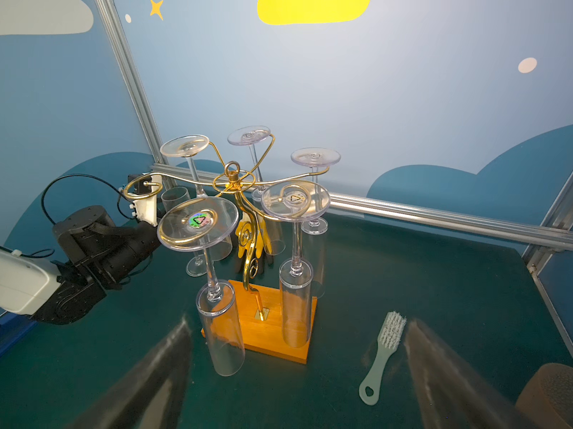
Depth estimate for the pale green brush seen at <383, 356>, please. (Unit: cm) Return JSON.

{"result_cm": 44.8}

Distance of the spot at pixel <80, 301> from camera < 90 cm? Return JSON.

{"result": true}

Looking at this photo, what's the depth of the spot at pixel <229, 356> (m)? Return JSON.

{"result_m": 0.338}

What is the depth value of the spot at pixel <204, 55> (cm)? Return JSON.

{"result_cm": 65.5}

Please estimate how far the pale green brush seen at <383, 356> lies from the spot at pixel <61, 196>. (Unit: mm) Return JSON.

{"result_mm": 894}

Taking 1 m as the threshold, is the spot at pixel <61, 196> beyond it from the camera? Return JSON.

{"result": false}

